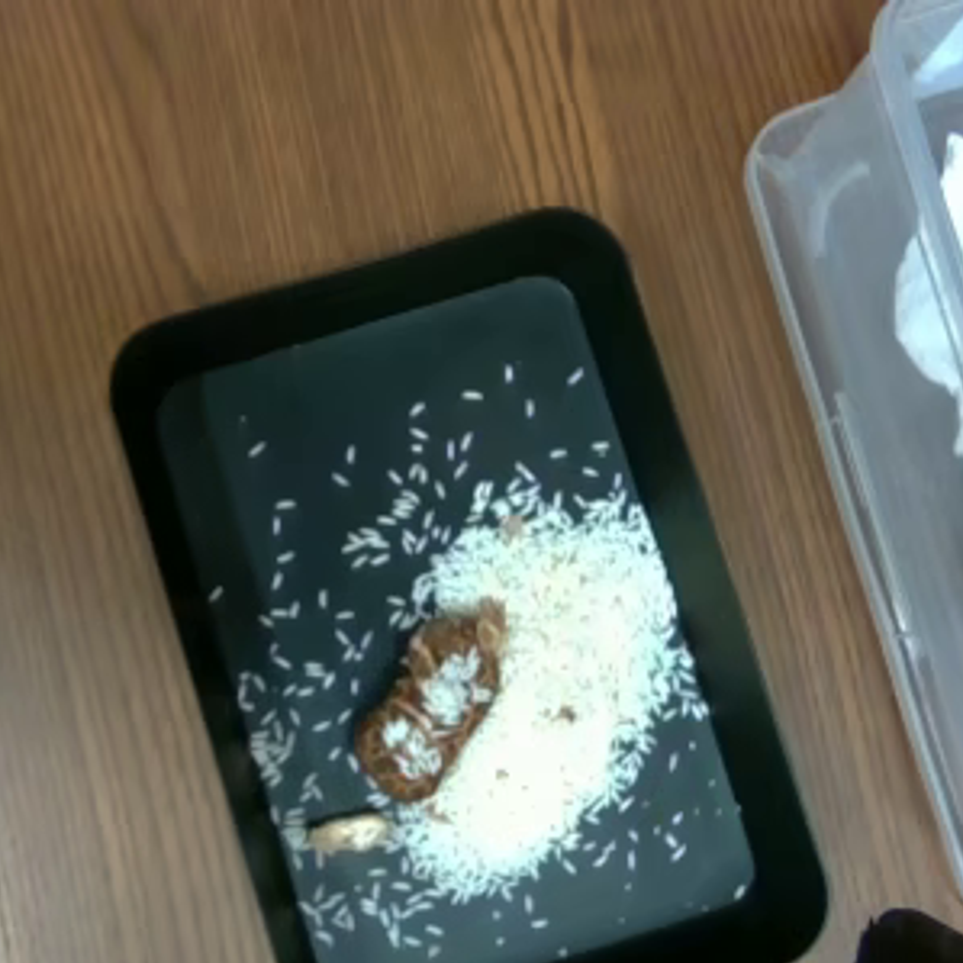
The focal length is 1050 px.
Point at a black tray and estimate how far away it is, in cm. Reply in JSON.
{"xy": [272, 381], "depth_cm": 39.6}
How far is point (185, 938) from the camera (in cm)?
38.7
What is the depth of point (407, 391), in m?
0.397
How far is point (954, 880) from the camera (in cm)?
39.3
